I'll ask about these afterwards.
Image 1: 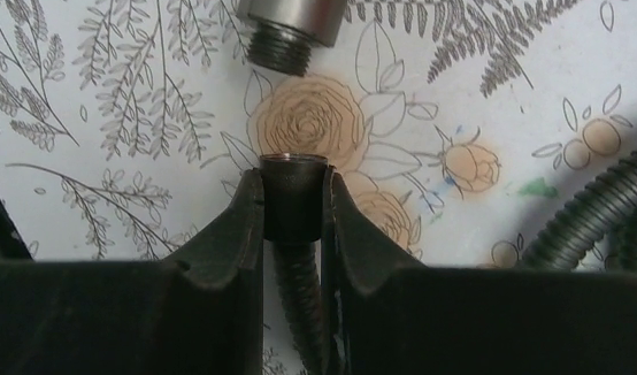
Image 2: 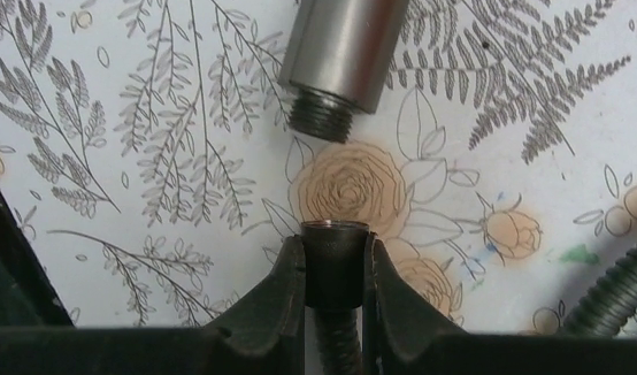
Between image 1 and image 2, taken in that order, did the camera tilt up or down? up
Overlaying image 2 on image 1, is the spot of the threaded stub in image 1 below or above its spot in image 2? above
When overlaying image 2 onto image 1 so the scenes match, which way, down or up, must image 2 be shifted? up
